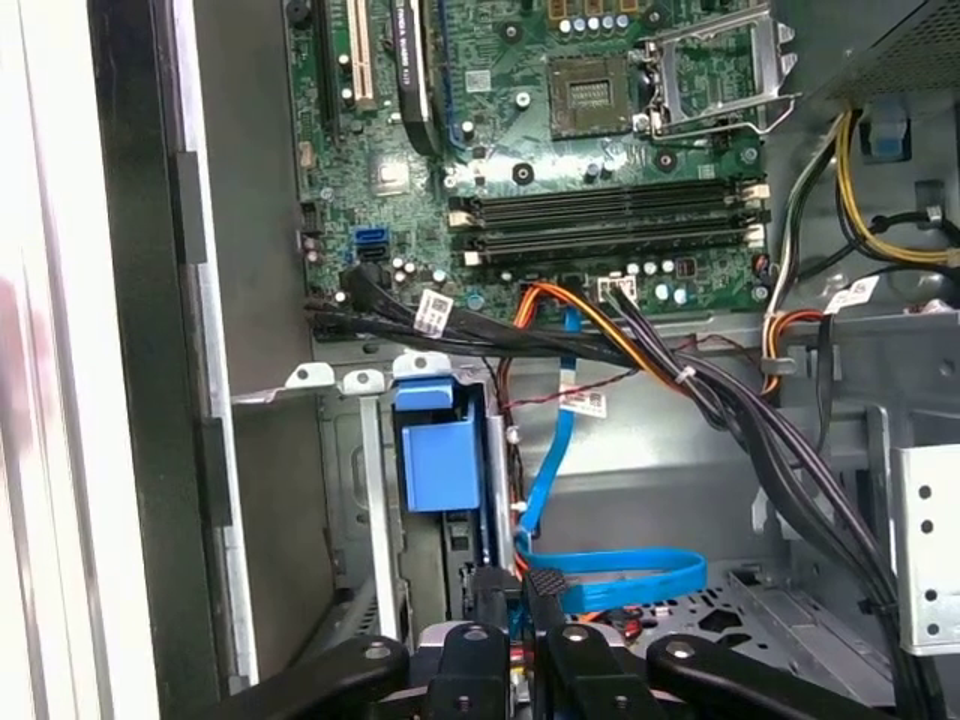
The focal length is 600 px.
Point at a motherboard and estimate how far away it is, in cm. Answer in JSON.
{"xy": [482, 158], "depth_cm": 31.5}
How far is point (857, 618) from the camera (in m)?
0.26
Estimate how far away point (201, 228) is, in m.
0.17
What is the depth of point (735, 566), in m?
0.33
